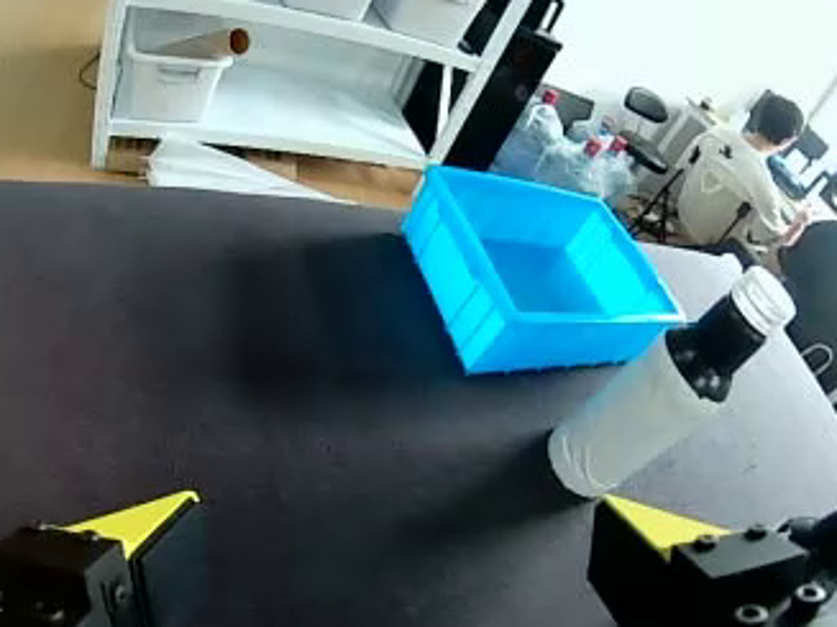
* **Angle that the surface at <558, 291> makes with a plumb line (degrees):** 88 degrees
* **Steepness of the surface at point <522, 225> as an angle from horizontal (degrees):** 85 degrees
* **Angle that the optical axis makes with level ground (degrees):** 41 degrees
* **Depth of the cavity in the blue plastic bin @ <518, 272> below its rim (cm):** 6.7 centimeters
